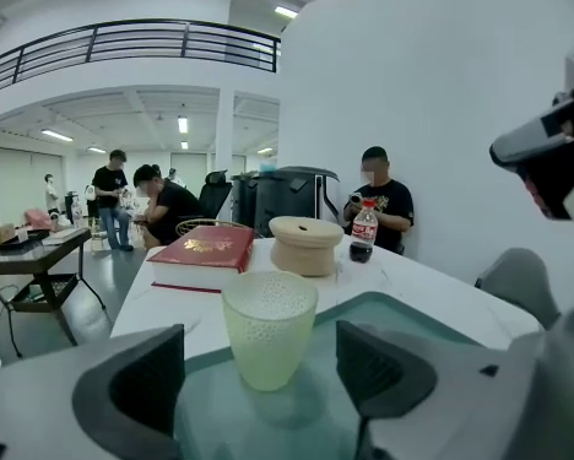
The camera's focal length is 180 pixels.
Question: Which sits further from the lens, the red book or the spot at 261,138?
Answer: spot at 261,138

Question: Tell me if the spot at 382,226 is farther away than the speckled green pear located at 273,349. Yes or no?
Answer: Not in the image

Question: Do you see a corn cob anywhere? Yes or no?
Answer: No

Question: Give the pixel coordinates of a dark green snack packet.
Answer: Not visible

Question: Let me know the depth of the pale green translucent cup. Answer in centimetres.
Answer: 11.0

